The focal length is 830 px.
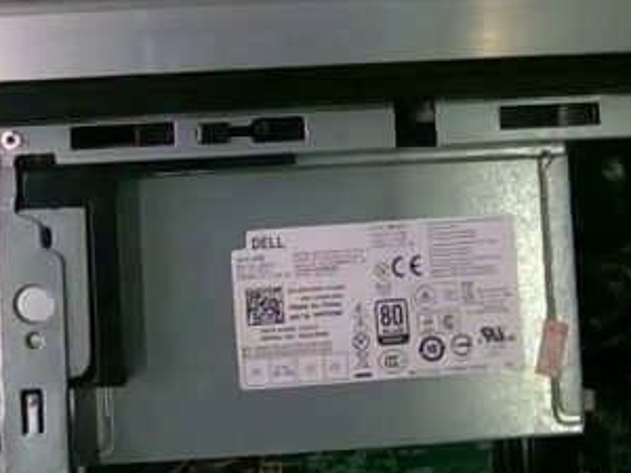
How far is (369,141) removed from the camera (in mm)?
218

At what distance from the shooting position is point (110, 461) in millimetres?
217

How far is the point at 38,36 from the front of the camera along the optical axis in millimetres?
368

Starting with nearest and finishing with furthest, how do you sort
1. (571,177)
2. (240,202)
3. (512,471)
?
1. (240,202)
2. (571,177)
3. (512,471)

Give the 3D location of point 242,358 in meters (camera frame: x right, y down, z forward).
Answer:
(-0.020, 0.032, 0.223)

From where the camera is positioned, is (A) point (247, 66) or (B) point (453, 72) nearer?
(B) point (453, 72)

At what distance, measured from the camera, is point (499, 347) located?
0.23 m

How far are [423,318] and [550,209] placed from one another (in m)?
0.05

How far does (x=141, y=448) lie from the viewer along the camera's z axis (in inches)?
8.60

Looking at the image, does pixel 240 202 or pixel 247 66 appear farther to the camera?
pixel 247 66

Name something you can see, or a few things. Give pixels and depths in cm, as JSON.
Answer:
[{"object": "grey power-supply box", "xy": [339, 301], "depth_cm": 22.6}]

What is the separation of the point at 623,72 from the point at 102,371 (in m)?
0.16

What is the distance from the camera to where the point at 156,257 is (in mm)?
219

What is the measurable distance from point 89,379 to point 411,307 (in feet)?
0.28

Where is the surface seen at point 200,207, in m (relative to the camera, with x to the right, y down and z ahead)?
(-0.031, -0.008, 0.220)

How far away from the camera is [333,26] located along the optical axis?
1.273 ft

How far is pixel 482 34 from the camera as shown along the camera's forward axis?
1.307 ft

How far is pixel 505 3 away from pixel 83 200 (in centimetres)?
26.4
